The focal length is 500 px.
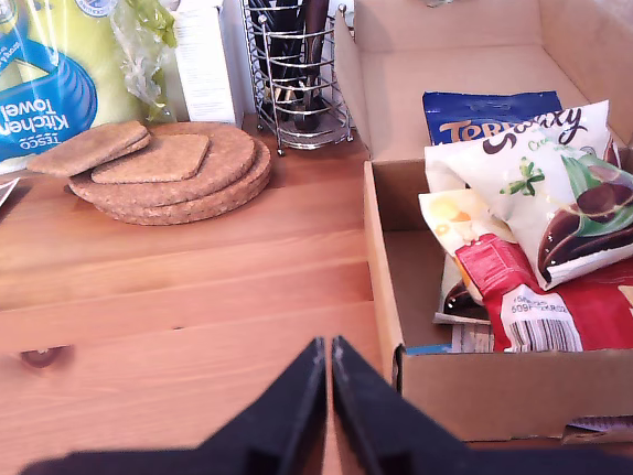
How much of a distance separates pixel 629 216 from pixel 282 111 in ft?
1.243

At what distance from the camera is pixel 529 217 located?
11.16 inches

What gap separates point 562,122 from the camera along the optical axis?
0.325 metres

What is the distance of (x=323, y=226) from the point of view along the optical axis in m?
0.408

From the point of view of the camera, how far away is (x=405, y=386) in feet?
0.724

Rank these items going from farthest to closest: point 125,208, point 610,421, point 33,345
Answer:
point 125,208
point 33,345
point 610,421

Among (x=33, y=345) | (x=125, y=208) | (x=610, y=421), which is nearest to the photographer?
(x=610, y=421)

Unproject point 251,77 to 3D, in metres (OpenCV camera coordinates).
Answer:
(-0.077, -0.190, 0.595)

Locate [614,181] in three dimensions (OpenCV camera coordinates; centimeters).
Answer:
(16.2, -3.1, 27.5)

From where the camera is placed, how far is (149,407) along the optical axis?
26.6cm

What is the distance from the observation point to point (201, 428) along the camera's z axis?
9.97 inches

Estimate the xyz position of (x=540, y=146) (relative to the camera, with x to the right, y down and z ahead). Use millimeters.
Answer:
(133, -54, 300)

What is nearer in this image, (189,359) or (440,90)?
(189,359)

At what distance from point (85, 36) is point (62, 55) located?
29 millimetres

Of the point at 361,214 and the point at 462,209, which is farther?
the point at 361,214

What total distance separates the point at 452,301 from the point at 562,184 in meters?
0.090

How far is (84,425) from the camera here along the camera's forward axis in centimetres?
25.8

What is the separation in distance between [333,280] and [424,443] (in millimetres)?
269

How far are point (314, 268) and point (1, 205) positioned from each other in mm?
320

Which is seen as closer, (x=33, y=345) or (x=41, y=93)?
(x=33, y=345)

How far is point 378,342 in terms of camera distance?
11.68 inches

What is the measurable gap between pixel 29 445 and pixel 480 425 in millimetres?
223

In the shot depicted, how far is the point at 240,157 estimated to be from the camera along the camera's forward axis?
446 mm
